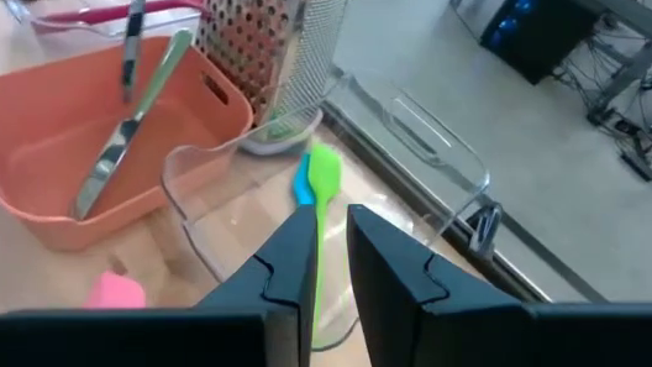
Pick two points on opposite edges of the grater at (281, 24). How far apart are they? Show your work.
Real size: about 12.1 cm
Opposite edges: (209, 10), (335, 36)
Size in pixels = sqrt((335 - 209)^2 + (36 - 10)^2) = 129 px
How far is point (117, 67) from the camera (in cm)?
38.0
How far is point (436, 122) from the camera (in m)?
0.389
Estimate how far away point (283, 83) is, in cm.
37.4
